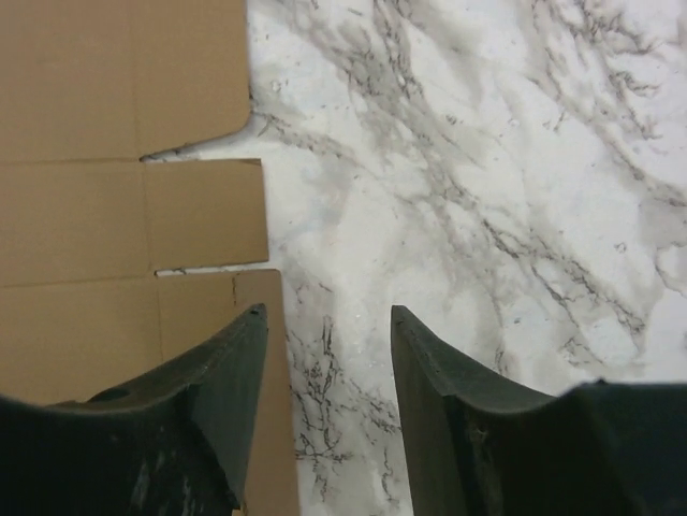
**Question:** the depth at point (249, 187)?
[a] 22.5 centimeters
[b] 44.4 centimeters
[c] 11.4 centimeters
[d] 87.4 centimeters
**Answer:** [a]

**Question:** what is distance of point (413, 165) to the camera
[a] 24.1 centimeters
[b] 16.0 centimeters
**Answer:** [a]

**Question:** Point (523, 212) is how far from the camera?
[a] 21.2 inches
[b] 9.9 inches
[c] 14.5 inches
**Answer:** [b]

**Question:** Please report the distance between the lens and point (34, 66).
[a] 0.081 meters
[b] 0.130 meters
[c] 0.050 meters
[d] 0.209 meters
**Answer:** [d]

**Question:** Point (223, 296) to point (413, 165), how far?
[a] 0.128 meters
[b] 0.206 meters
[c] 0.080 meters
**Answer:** [a]

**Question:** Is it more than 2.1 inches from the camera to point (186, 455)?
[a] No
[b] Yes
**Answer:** [b]

